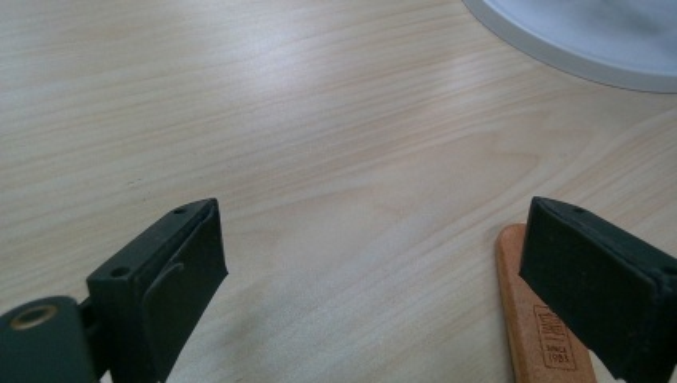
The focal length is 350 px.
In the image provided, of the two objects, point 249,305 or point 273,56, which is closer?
point 249,305

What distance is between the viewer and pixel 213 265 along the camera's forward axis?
0.087 meters

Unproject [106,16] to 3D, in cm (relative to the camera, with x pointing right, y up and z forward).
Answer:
(-14.1, 10.7, 20.9)

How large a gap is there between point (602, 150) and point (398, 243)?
128mm

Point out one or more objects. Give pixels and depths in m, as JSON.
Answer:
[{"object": "spatula handle", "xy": [537, 324], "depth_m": 0.120}]

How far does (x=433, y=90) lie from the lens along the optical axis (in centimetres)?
19.7

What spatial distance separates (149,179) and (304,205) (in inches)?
2.70

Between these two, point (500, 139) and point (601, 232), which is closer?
point (601, 232)

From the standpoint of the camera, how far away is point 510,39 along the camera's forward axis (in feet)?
0.741

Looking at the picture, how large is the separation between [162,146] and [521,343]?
168mm

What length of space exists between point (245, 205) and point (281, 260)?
30mm

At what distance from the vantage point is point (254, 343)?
0.119 m

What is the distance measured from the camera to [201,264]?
80 mm

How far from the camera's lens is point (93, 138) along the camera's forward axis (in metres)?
0.160

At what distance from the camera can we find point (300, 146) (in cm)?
16.7

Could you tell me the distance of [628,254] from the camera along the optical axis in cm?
6.5

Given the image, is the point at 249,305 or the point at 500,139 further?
the point at 500,139

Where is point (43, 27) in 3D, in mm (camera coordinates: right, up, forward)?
(-170, 95, 198)
